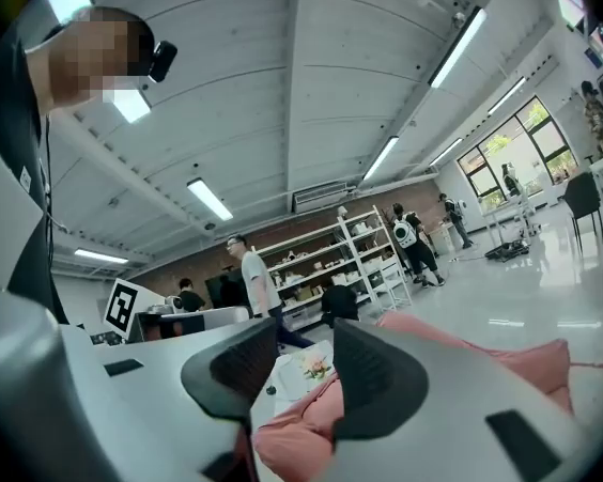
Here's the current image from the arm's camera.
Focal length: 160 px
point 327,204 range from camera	462 cm
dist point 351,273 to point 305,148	287 cm
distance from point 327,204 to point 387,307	312 cm
